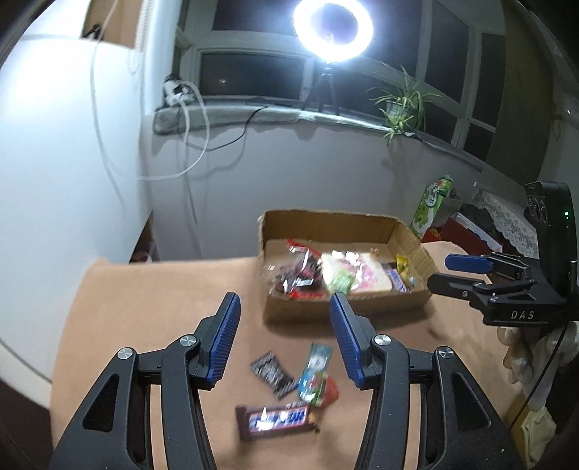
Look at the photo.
Prompt: What distance is there between the plant near [402, 105] and the cardboard box near [311, 310]? (Unit: centimeters)
Response: 75.0

Prompt: What distance is there between the teal candy packet near [315, 368] and the green carton near [430, 206]? (Unit: centimeters)
Response: 94.5

Prompt: What distance is there between pixel [378, 89] and the small black packet near [269, 372]? (Unit: centimeters)
Response: 172.1

Prompt: What distance is there between pixel [298, 339] and pixel [259, 305]? (Unit: centimeters)
Response: 6.9

